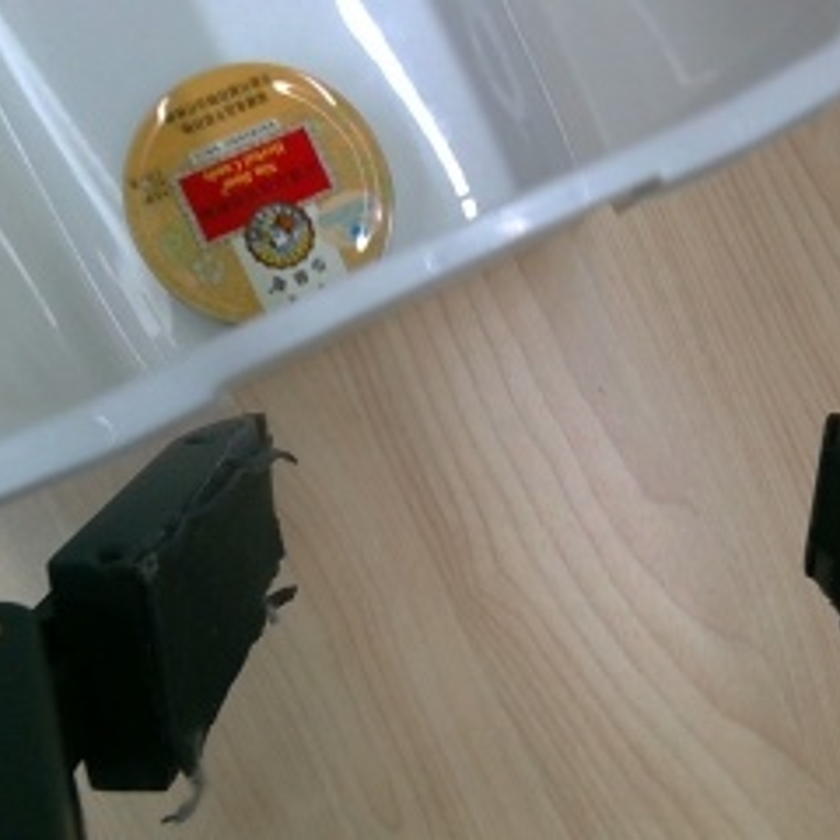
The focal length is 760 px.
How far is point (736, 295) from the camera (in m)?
0.247
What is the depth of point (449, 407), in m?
0.235
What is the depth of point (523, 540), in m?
0.240
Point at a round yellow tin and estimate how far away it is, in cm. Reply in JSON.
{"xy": [257, 197], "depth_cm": 20.0}
